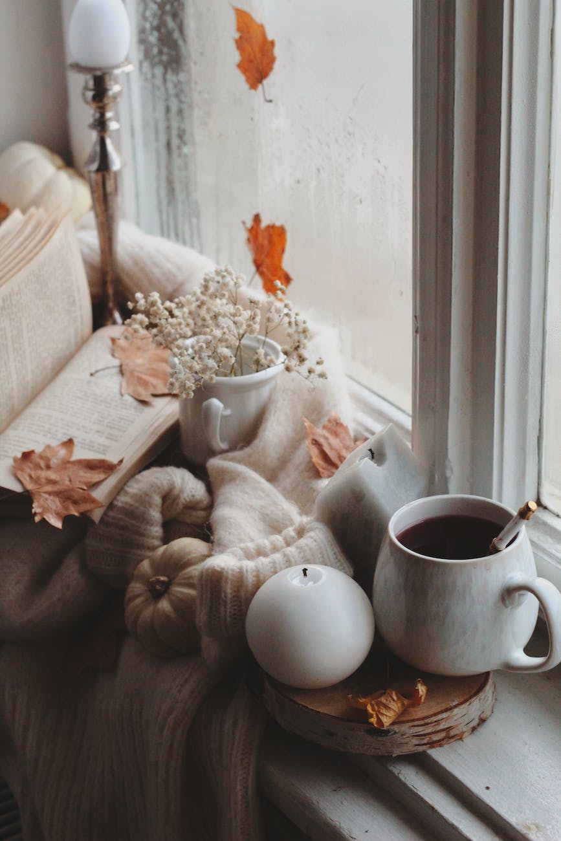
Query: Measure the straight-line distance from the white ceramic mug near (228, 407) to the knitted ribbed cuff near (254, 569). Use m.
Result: approx. 0.196 meters
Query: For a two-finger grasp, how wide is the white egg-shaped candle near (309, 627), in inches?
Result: approx. 3.1 inches
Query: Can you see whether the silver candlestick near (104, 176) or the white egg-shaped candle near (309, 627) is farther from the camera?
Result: the silver candlestick
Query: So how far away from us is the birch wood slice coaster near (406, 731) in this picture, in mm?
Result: approx. 846 millimeters
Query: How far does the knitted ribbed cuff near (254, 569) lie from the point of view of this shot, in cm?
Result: approx. 91.3 centimeters
